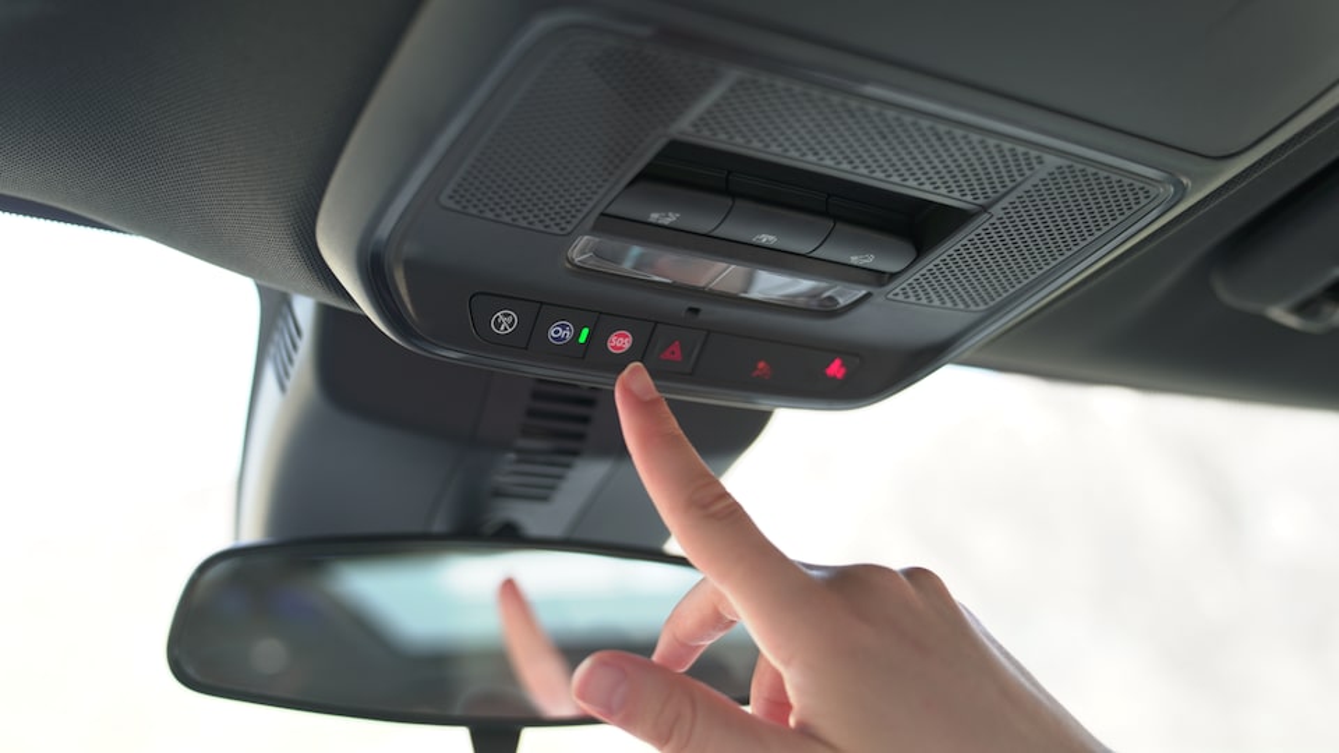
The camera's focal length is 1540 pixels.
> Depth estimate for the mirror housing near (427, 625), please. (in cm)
68.0 cm.
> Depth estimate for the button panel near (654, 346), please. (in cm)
52.2 cm.
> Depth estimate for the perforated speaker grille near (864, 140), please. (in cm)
43.3 cm.
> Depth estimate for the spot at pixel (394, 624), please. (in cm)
67.2 cm.
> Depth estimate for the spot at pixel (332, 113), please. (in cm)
43.7 cm.
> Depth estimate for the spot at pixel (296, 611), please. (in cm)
65.5 cm.
